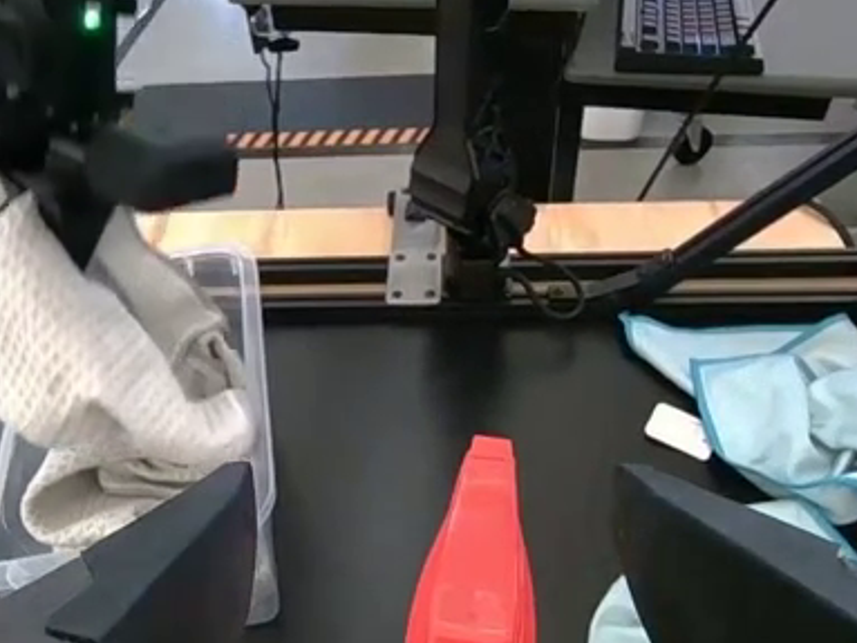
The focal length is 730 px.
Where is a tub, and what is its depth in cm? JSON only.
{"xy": [245, 287], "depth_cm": 50.8}
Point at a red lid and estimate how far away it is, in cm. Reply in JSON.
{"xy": [473, 590], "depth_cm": 20.7}
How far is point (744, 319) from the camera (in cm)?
63.6
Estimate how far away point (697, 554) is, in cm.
8.5
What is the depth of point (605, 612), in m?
0.47
